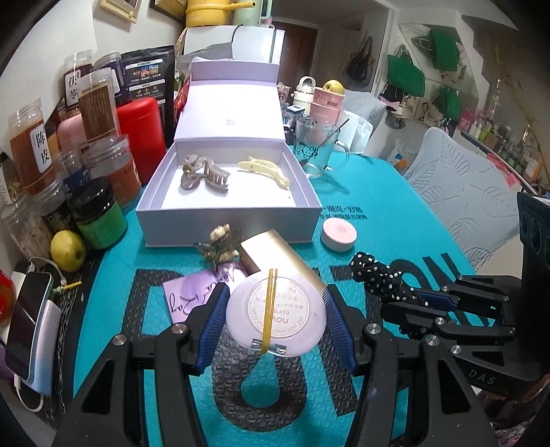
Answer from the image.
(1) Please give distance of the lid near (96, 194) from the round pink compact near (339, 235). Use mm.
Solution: I'd say 315 mm.
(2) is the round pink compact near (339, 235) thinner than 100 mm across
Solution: Yes.
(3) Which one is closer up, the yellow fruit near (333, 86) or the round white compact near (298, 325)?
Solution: That would be the round white compact.
